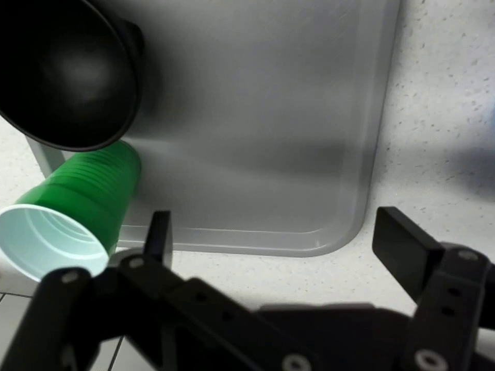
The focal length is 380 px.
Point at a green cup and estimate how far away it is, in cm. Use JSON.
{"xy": [55, 230], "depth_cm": 32.5}
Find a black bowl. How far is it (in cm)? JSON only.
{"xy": [53, 52], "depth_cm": 28.2}
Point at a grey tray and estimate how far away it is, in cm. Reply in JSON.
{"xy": [252, 135], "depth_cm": 32.1}
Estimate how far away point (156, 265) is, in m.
0.111
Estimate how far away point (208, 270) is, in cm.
44.7
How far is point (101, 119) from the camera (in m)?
0.297
